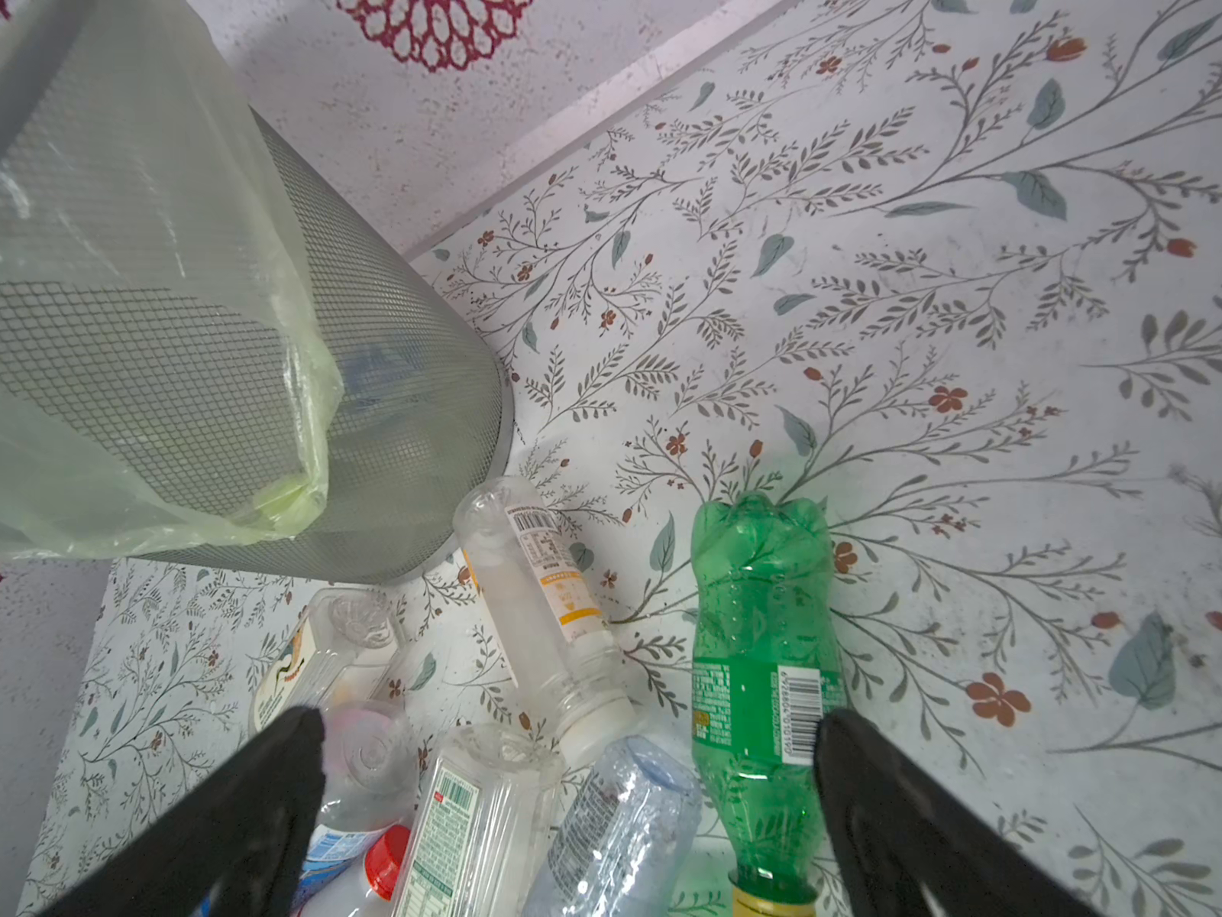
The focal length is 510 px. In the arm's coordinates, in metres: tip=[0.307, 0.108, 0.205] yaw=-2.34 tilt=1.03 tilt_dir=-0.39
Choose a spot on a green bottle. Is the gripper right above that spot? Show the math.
Green bottle: pixel (758, 675)
Going straight down, the gripper lands at: (748, 726)
Error right in the image ≈ 0.005 m
Error up in the image ≈ 0.016 m
Image right, in the arm's axes = (cos(yaw), sin(yaw)) = (cos(-2.34), sin(-2.34)) = (-0.696, -0.718)
Image up, in the arm's axes = (-sin(yaw), cos(yaw)) = (0.718, -0.696)
Move = error right · image right + error up · image up = 0.005 · (-0.696, -0.718) + 0.016 · (0.718, -0.696) = (0.008, -0.015) m
New position = tip + move = (0.307, 0.108) + (0.008, -0.015) = (0.315, 0.093) m
Length of the move = √(0.008² + (-0.015)²) = 0.017 m
Lined up (within 0.02 m)? 0.017 < 0.02, so yes
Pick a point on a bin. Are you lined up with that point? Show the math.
Bin: pixel (360, 358)
Going straight down, the gripper lands at: (748, 726)
Error right in the image ≈ -0.154 m
Error up in the image ≈ 0.162 m
Image right, in the arm's axes = (cos(yaw), sin(yaw)) = (cos(-2.34), sin(-2.34)) = (-0.696, -0.718)
Image up, in the arm's axes = (-sin(yaw), cos(yaw)) = (0.718, -0.696)
Move = error right · image right + error up · image up = -0.154 · (-0.696, -0.718) + 0.162 · (0.718, -0.696) = (0.223, -0.002) m
New position = tip + move = (0.307, 0.108) + (0.223, -0.002) = (0.530, 0.106) m
Length of the move = √(0.223² + (-0.002)²) = 0.223 m
Lined up (within 0.02 m)? 0.223 ≥ 0.02, so no
